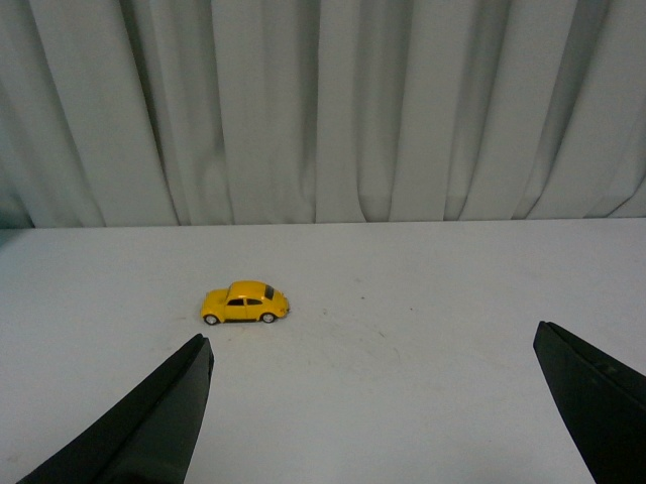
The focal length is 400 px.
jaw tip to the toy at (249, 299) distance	37.1 cm
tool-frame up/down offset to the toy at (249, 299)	down 21.2 cm
